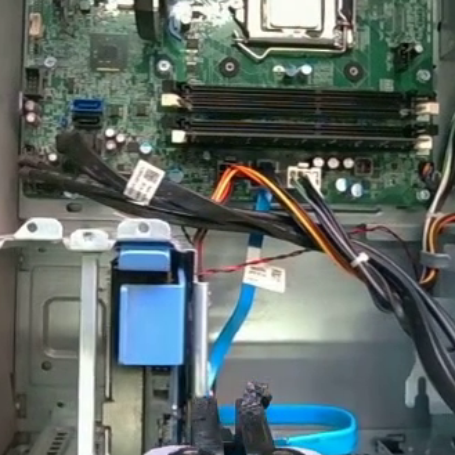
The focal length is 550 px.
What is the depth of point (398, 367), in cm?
34.5
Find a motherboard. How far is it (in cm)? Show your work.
Location: (227, 15)
Edge pixels: (26, 38), (432, 38)
Apparent size = 432 - 26 = 406 px
True size ≈ 24.3 cm
Depth = focal length · true size / apparent size = 550 · 24.3 / 406 = 32.9 cm
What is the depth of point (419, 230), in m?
0.336
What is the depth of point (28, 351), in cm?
32.7
